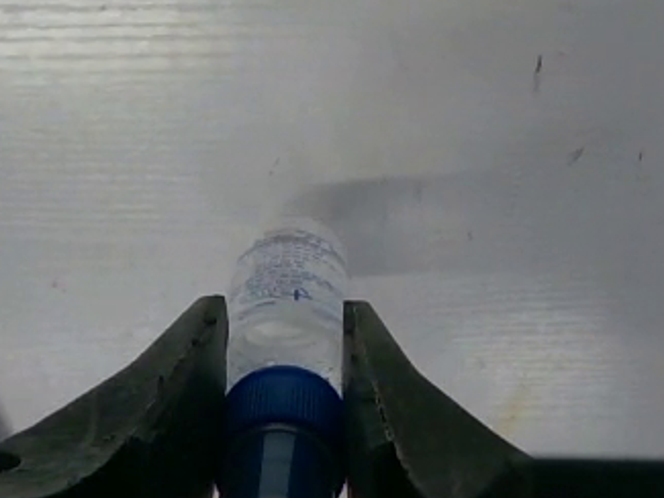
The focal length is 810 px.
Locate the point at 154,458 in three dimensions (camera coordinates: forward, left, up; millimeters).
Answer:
(85, 19, -22)

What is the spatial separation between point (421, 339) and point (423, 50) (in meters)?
0.096

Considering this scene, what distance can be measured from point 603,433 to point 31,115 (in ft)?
0.726

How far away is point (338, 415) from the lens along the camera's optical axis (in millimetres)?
130

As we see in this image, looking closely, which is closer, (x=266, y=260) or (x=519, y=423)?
(x=266, y=260)

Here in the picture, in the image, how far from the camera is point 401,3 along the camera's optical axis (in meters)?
0.240

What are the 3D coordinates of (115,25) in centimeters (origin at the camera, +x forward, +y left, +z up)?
(24.3, 6.7, 6.9)

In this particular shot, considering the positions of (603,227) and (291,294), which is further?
(603,227)

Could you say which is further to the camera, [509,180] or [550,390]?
[550,390]

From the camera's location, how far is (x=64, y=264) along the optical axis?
0.877ft

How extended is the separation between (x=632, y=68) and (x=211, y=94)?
0.130 metres

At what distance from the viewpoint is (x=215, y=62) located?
0.809 ft

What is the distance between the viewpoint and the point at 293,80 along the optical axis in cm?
24.8

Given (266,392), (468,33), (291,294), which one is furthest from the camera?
(468,33)

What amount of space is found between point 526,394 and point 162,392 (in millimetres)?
204

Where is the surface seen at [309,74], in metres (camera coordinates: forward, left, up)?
(0.247, 0.007, 0.054)

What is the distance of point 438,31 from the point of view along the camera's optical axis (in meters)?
0.243

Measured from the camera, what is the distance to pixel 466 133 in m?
0.252

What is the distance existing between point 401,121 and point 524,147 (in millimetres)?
40

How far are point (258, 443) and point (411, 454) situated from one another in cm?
4.4

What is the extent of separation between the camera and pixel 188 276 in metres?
0.268

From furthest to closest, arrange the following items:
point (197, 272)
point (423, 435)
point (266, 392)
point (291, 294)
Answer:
point (197, 272) > point (291, 294) > point (266, 392) > point (423, 435)

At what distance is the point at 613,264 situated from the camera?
26.5cm
